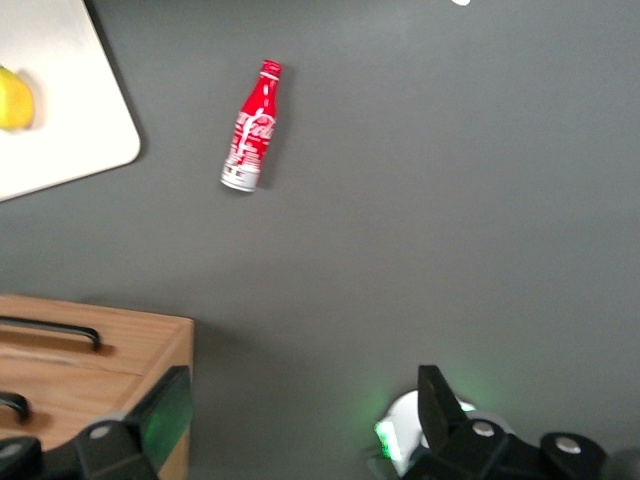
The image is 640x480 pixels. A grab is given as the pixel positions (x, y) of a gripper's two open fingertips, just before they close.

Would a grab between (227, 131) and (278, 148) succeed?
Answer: Yes

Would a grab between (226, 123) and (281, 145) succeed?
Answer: Yes

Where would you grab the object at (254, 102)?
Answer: [[233, 118], [279, 134]]

